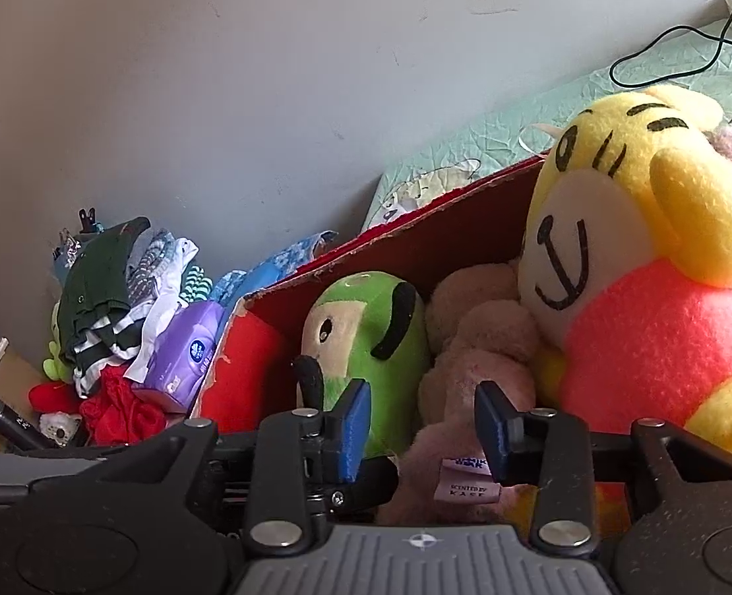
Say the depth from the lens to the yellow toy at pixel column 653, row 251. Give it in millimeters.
133 mm
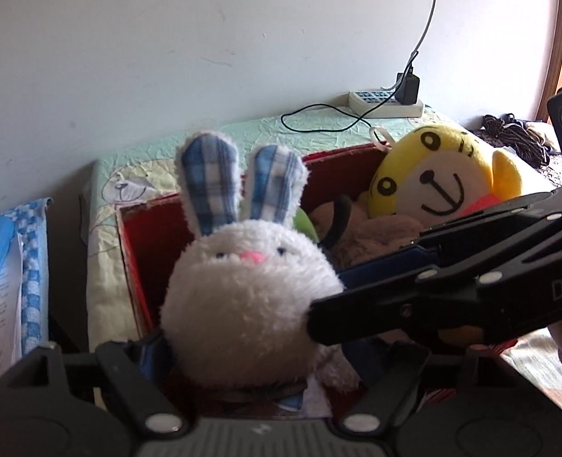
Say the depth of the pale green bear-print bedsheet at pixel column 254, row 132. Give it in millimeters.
615 mm
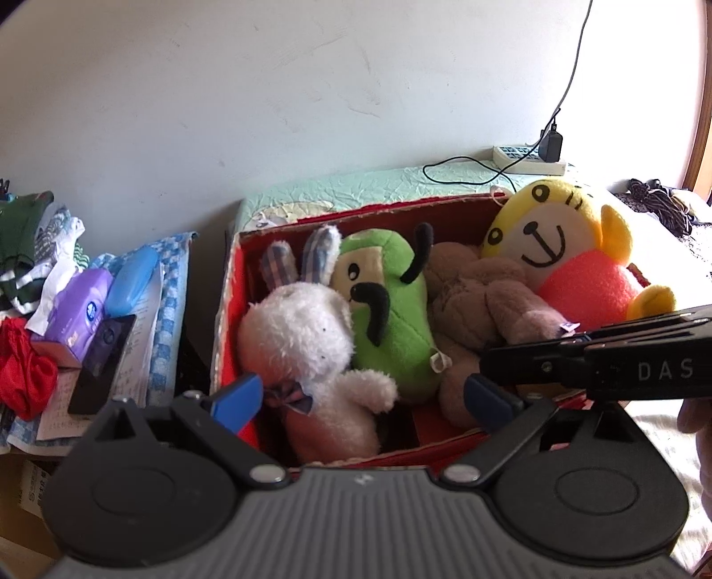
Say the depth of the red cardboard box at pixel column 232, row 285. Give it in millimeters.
198 mm
